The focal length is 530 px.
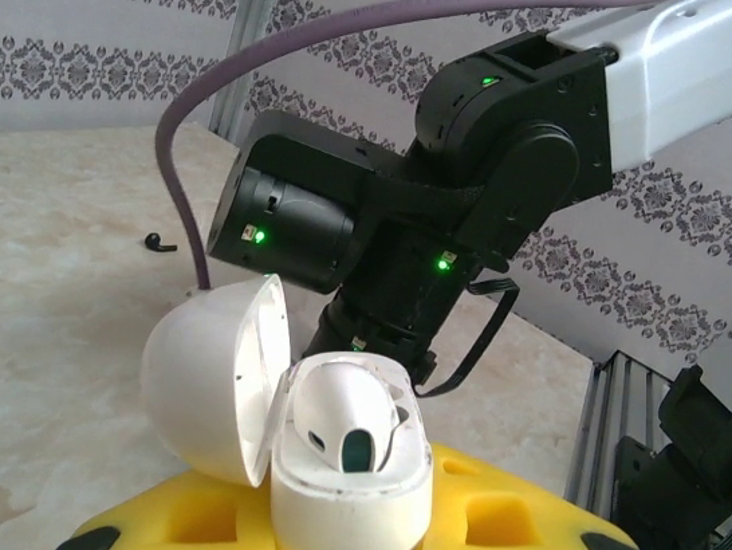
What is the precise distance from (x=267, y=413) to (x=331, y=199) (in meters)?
0.159

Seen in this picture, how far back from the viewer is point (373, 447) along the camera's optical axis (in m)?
0.063

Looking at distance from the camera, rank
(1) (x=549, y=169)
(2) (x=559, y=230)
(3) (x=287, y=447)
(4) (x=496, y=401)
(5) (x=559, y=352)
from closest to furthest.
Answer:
(3) (x=287, y=447) → (1) (x=549, y=169) → (4) (x=496, y=401) → (5) (x=559, y=352) → (2) (x=559, y=230)

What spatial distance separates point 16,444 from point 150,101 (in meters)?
0.615

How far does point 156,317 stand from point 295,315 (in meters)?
0.133

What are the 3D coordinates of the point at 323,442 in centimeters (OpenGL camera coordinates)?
(-0.5, -2.1, -6.5)

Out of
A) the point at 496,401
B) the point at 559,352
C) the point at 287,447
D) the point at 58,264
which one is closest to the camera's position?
the point at 287,447

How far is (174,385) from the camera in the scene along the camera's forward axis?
0.065 meters

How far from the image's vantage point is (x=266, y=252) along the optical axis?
0.221 metres

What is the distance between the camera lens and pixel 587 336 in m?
0.750

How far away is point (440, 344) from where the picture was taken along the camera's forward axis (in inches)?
22.68

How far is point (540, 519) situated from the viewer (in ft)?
0.217

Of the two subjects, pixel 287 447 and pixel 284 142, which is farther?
pixel 284 142

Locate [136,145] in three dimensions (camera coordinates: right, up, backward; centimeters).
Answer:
(-31.3, 17.6, -70.4)

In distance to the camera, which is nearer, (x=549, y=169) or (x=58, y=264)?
(x=549, y=169)

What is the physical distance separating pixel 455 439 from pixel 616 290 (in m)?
0.391

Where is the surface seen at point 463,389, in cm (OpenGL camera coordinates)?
(9.5, -11.2, -51.9)

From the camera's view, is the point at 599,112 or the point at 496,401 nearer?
the point at 599,112

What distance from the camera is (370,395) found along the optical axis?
0.068 metres

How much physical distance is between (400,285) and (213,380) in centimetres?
18.5

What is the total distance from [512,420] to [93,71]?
2.176ft

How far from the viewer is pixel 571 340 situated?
761 mm

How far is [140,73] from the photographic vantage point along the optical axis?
738mm
